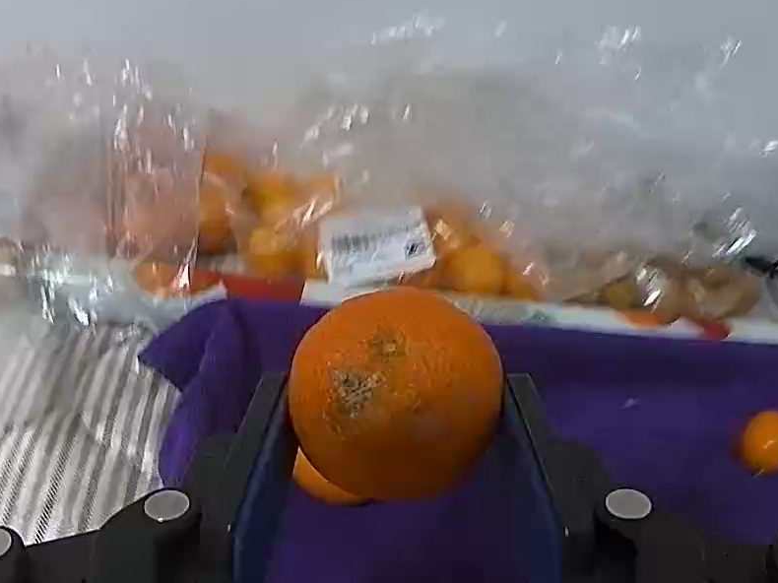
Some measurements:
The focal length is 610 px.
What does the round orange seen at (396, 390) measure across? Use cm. 4 cm
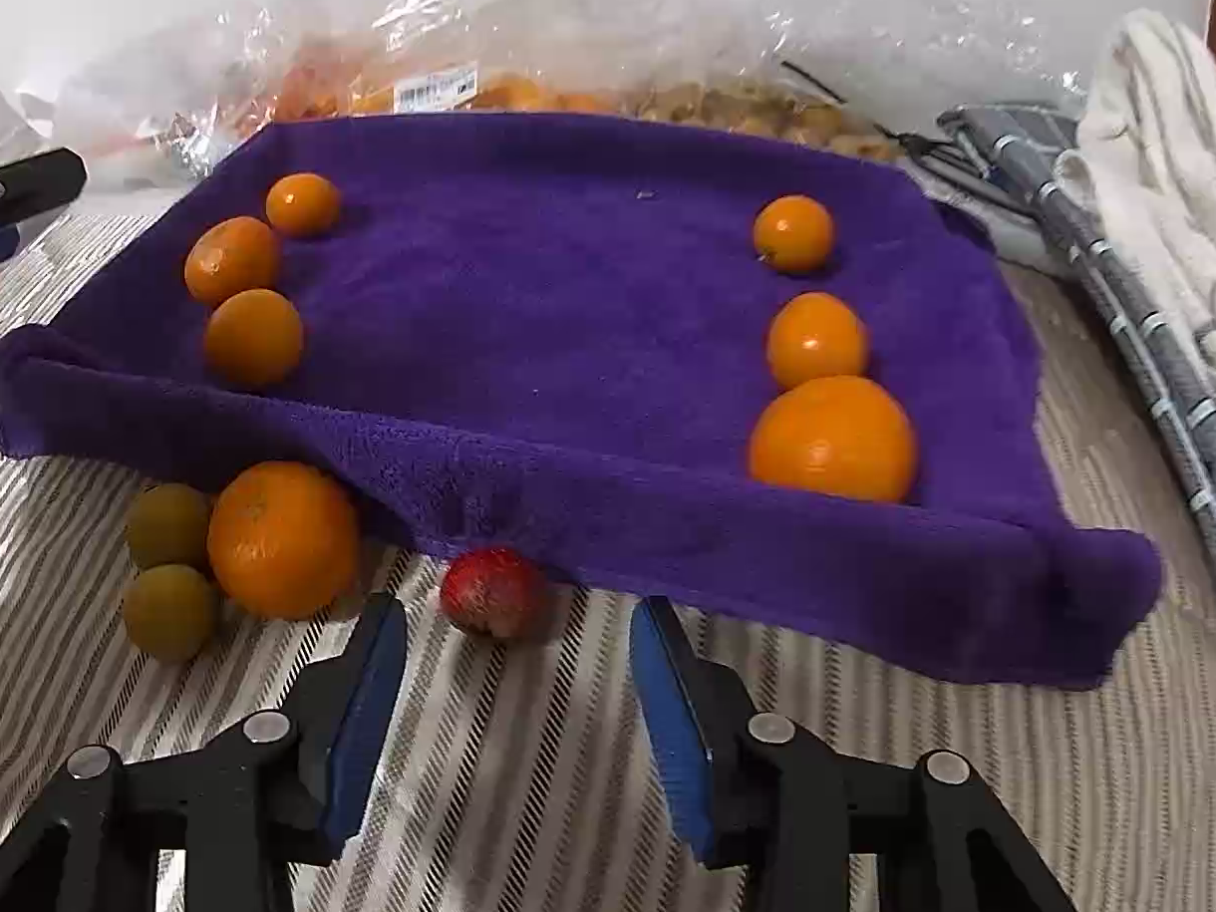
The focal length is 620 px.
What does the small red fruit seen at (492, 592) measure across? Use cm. 2 cm
